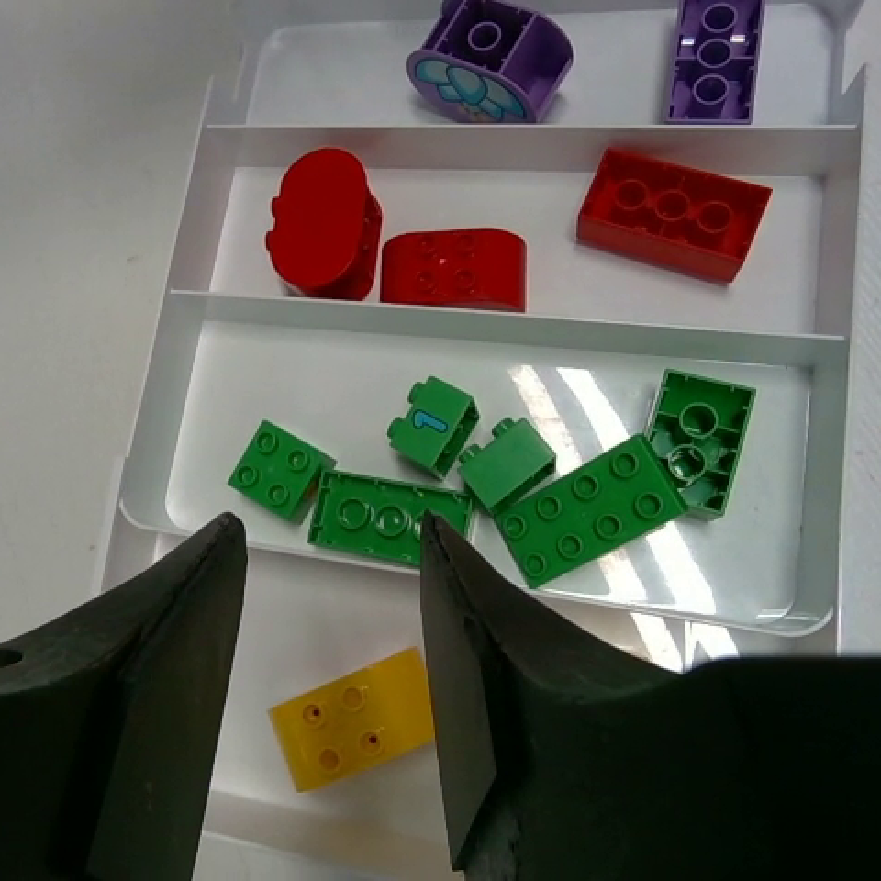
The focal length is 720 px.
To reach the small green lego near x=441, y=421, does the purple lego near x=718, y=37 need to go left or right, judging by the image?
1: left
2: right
1: left

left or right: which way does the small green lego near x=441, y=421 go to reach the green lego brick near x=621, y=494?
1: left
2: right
2: right

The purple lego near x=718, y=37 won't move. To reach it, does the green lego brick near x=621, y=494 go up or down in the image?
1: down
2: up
2: up

